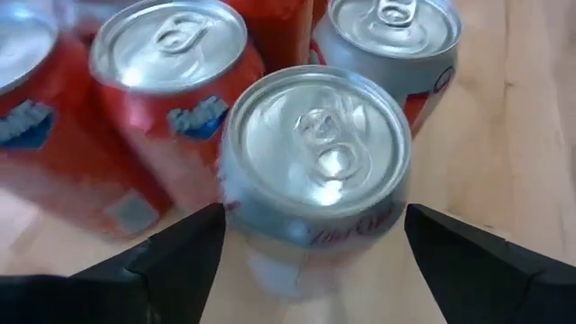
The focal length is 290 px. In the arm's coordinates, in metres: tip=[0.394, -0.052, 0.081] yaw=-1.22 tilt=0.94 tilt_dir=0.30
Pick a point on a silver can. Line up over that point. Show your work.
Silver can: pixel (315, 171)
Where the gripper would land: (317, 215)
Offset right in the picture ≈ -0.005 m
Offset up in the picture ≈ 0.001 m
Picture right, in the arm's axes = (cos(yaw), sin(yaw)) = (cos(-1.22), sin(-1.22)) = (0.344, -0.939)
Picture up, in the arm's axes = (-sin(yaw), cos(yaw)) = (0.939, 0.344)
Move = offset right × picture right + offset up × picture up = -0.005 × (0.344, -0.939) + 0.001 × (0.939, 0.344) = (-0.001, 0.005) m
Goal = tip + move = (0.394, -0.052) + (-0.001, 0.005) = (0.393, -0.047) m
Distance to move = √((-0.001)² + 0.005²) = 0.005 m
Lined up before the move (within 0.02 m)? 0.005 < 0.02, so yes
